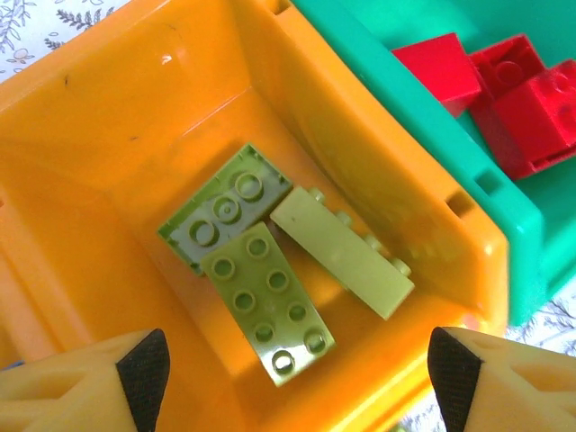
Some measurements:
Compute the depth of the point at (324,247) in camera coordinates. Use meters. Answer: 0.146 meters
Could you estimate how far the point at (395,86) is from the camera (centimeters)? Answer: 10.8 centimeters
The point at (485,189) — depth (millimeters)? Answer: 103 millimeters
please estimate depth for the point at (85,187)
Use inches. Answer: 6.6 inches
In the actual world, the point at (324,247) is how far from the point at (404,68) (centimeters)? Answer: 7.3 centimeters
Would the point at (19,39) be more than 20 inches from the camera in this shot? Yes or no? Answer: No
